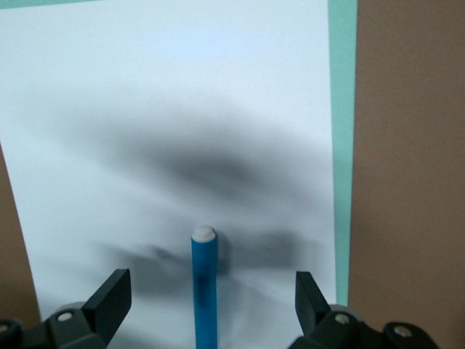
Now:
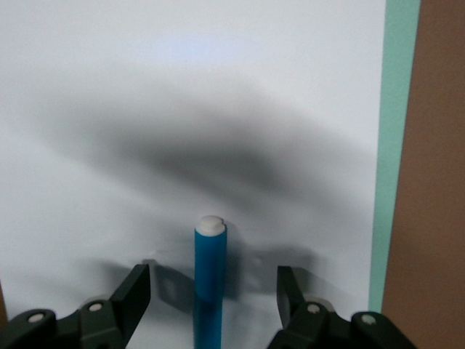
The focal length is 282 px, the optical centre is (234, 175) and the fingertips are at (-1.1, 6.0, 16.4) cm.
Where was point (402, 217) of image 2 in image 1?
[358, 203]
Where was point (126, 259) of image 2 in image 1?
[133, 246]
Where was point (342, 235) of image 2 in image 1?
[311, 221]
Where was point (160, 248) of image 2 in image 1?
[163, 235]
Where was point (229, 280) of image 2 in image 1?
[221, 261]
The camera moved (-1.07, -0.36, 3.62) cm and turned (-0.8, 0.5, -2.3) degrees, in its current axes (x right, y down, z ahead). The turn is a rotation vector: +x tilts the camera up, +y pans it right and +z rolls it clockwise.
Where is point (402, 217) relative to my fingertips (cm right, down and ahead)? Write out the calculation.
Same point in image 1: (358, 203)
Lens distortion: small
Corrected for the turn = (358, 203) rotated by (0.8, -0.5, 2.3) degrees = (354, 204)
Shift in x = 354 - 402 = -48 px
Pixels from centre = 354 - 234 = 120 px
Depth = (focal length · move right - pixels from centre · move ahead) / shift = (282 · (-1.07) - 120 · 3.62) / (-48) = (-301.74 - 434.4) / (-48) = -736.14 / (-48) = 15.3 cm
Right of the camera = (x - centre x) · depth / focal length = (402 - 234) · 15.3 / 282 = 9.1 cm
Down from the camera = (y - centre y) · depth / focal length = (217 - 175) · 15.3 / 282 = 2.3 cm
From the fingertips = (right, down, depth) - fingertips = (9.1, 2.3, 15.3) - (-1.1, 6.0, 16.4) = (10.2, -3.7, -1.1) cm
Would closing now pinch that exact spot? no
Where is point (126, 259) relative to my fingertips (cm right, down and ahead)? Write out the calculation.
Same point in image 1: (133, 246)
Lens distortion: small
Corrected for the turn = (133, 246) rotated by (0.8, -0.5, 2.3) degrees = (128, 238)
Shift in y = 238 - 259 = -21 px
Pixels from centre = 238 - 175 = 63 px
Depth = (focal length · move down - pixels from centre · move ahead) / shift = (282 · (-0.36) - 63 · 3.62) / (-21) = (-101.52 - 228.06) / (-21) = -329.58 / (-21) = 15.7 cm
Right of the camera = (x - centre x) · depth / focal length = (126 - 234) · 15.7 / 282 = -6.0 cm
Down from the camera = (y - centre y) · depth / focal length = (259 - 175) · 15.7 / 282 = 4.7 cm
From the fingertips = (right, down, depth) - fingertips = (-6.0, 4.7, 15.7) - (-1.1, 6.0, 16.4) = (-4.9, -1.3, -0.7) cm
Would closing now pinch that exact spot? maybe
